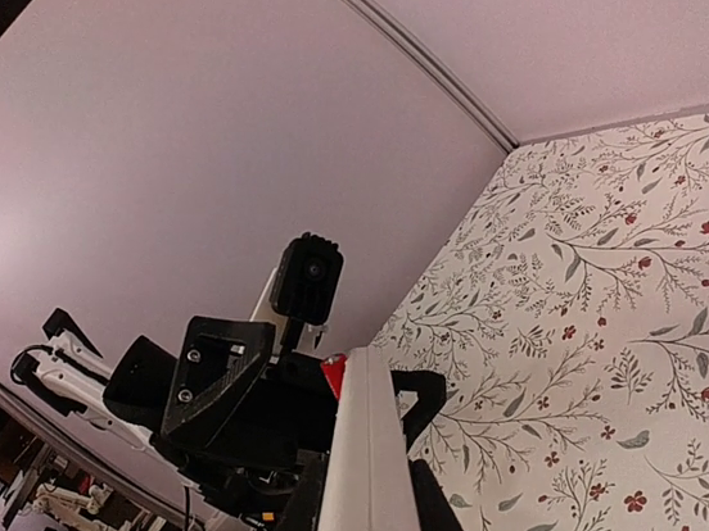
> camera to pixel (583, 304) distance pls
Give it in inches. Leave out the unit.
16.2
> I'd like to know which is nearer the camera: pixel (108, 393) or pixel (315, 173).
pixel (108, 393)
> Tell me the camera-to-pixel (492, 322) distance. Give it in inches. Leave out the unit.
20.6
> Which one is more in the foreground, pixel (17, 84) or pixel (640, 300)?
pixel (640, 300)
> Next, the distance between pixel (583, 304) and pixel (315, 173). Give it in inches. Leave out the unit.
20.2
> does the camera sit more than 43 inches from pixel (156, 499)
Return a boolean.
false
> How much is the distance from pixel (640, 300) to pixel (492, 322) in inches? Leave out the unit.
8.0
